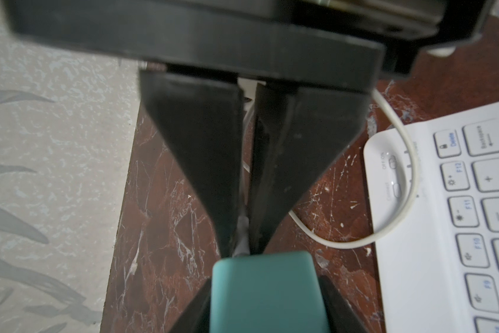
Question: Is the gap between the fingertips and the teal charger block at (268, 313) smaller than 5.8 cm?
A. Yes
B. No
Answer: A

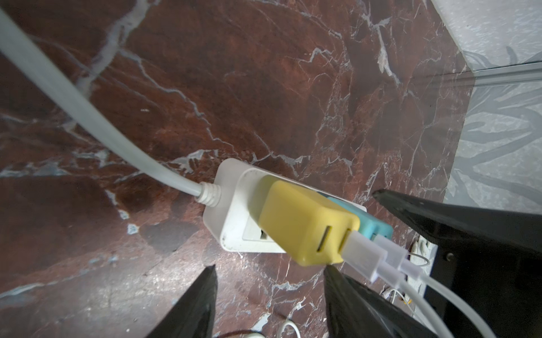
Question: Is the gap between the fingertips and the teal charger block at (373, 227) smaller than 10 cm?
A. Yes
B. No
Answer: A

